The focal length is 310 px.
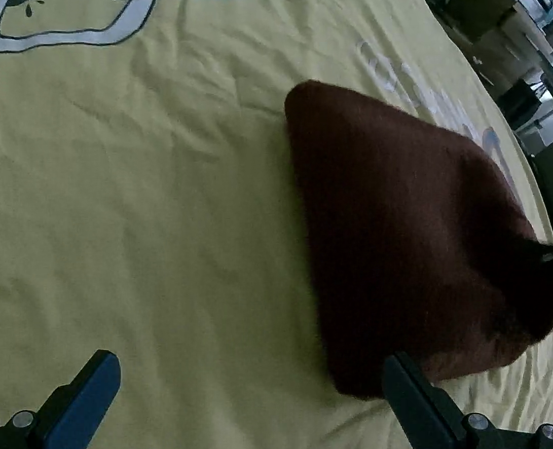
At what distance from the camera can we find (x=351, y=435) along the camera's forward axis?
190 mm

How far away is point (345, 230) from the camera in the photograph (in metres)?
0.20

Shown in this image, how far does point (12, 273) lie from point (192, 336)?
0.417 feet

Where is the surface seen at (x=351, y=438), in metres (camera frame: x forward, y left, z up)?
(0.190, -0.060, -0.157)

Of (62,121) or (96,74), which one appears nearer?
(62,121)

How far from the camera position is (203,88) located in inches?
9.86

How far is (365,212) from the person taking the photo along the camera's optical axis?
195mm

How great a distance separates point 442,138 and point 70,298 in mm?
314

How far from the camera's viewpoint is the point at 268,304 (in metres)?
0.20

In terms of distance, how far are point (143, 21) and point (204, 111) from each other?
0.15 meters

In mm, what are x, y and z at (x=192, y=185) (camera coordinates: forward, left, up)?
(214, 58, 28)

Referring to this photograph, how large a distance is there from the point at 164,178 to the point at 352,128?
0.14 m

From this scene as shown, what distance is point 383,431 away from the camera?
20.1 cm

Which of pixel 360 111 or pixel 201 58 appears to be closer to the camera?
pixel 360 111

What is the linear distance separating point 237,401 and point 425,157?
22.1 cm

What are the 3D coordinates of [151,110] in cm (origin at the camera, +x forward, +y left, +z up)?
(22.5, 9.7, 9.4)

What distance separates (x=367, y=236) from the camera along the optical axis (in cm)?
19.1

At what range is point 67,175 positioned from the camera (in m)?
0.18

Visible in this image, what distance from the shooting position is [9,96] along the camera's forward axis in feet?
0.59

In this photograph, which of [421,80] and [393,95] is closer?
[393,95]

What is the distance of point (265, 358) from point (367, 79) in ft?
1.13

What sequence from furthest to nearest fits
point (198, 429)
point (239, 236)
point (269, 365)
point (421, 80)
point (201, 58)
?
point (421, 80)
point (201, 58)
point (239, 236)
point (269, 365)
point (198, 429)

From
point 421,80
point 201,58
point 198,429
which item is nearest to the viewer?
point 198,429
